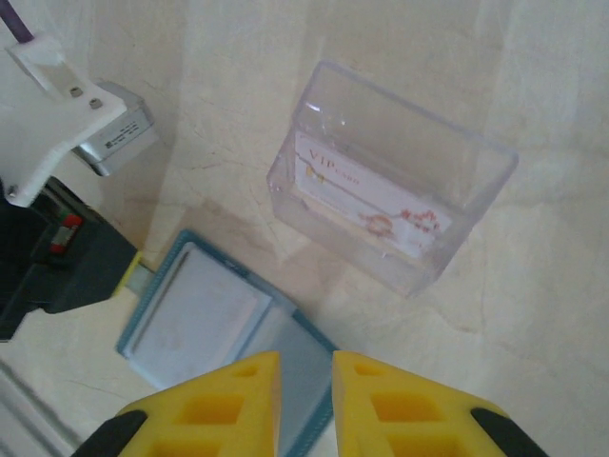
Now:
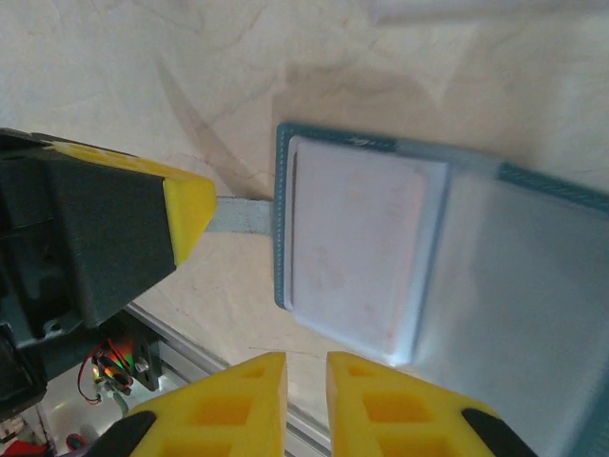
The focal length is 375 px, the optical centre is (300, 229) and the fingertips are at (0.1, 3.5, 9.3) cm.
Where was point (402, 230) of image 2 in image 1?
[232, 325]
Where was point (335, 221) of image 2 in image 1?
[194, 305]
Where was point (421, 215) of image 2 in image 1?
[246, 320]
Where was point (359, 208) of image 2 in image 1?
[212, 303]
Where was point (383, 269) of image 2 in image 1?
[212, 346]
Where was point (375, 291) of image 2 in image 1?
[201, 359]
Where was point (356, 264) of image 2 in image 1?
[196, 337]
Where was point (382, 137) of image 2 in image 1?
[242, 267]
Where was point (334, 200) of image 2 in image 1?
[199, 292]
